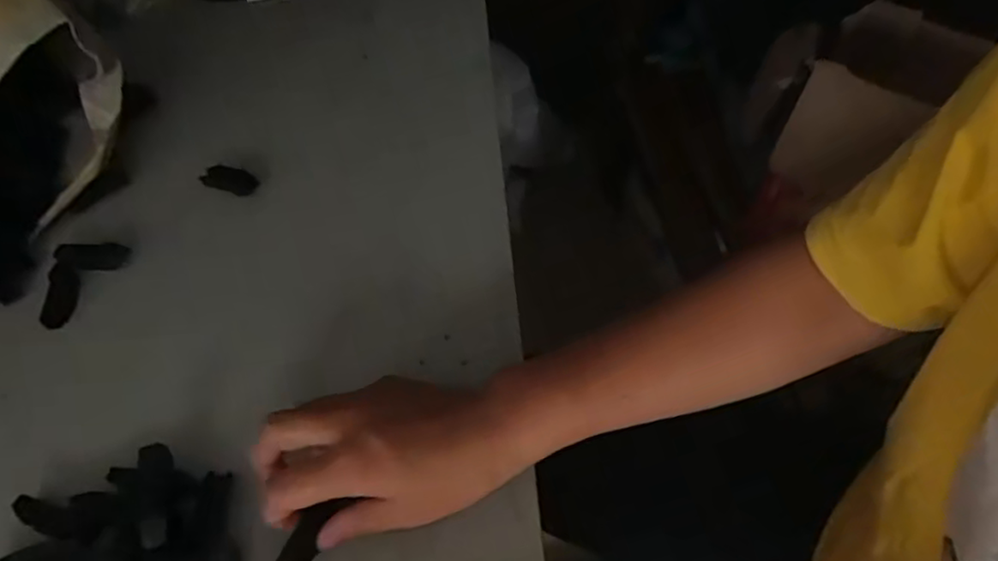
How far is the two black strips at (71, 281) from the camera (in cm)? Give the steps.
Edge pixels: (41, 324), (122, 244)
Physical size: about 8.0 cm
Size in pixels = sqrt((122 - 41)^2 + (324 - 244)^2) = 114 px
Focal length: about 680 px
Distance = focal length * physical size / size in pixels = 680 * 8.0 / 114 = 47.7 cm
